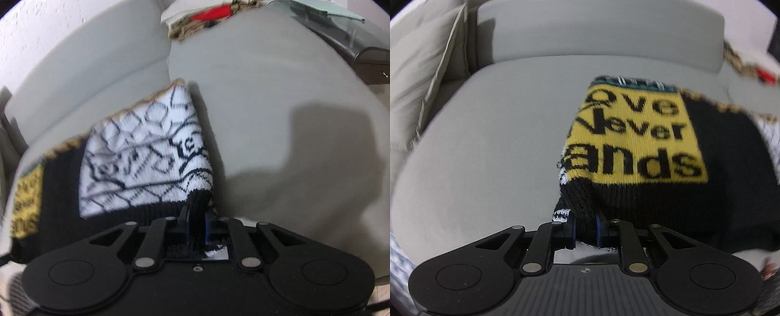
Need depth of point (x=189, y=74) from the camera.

325 millimeters

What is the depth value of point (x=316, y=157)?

148 millimeters

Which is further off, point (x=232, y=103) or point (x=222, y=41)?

Point (x=222, y=41)

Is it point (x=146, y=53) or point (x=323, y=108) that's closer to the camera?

Point (x=323, y=108)

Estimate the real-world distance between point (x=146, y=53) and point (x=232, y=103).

383 millimeters

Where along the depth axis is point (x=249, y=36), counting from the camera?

261 millimeters

